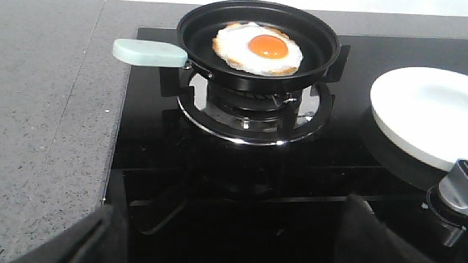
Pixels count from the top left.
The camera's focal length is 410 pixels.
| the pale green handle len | 2.4 inches. |
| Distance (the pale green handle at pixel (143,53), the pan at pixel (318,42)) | 8.0 inches. |
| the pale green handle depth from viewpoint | 12.4 inches. |
